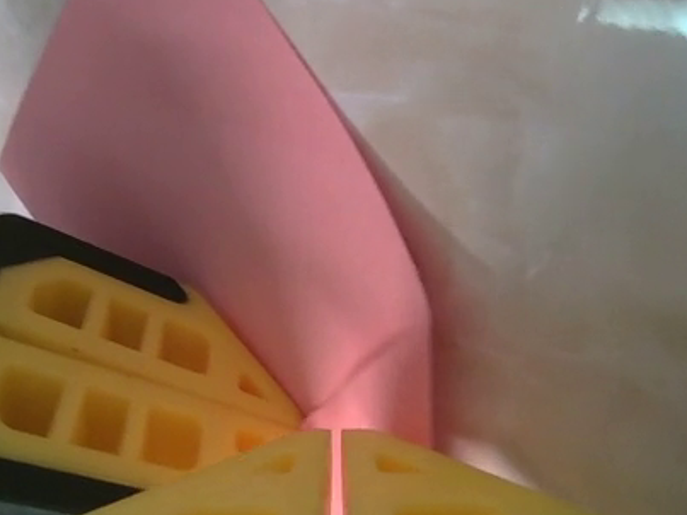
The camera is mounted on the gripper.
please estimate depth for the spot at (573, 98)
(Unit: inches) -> Maybe 3 in.
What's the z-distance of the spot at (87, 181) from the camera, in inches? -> 7 in, roughly.
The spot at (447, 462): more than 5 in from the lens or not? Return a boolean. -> False
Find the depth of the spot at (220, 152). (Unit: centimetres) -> It's 12 cm away.
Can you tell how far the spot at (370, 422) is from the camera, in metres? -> It's 0.11 m away.
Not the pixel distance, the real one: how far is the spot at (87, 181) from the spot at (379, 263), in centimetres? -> I'd say 10 cm.
